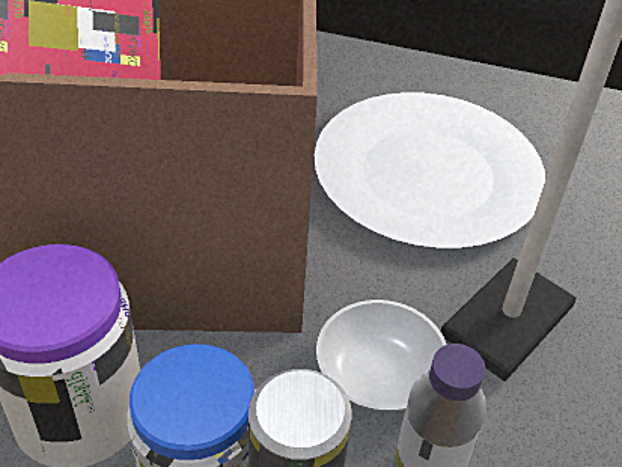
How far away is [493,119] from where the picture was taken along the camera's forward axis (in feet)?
2.60

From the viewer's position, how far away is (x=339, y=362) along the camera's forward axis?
598 millimetres

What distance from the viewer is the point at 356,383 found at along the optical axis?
588mm

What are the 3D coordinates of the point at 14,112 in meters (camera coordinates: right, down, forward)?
(-0.166, -0.068, 0.472)

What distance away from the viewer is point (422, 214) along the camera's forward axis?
27.97 inches

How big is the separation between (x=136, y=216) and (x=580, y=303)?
0.36 metres

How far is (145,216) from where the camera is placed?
0.53 meters

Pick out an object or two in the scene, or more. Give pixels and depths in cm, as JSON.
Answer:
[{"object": "plate", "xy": [429, 169], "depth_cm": 75.2}, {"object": "jar", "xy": [59, 353], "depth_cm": 45.4}]

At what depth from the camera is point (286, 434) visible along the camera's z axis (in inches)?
16.20

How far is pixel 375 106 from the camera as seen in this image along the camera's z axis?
0.80m

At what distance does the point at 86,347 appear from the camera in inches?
18.20

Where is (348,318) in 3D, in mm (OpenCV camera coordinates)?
(28, 63, 611)
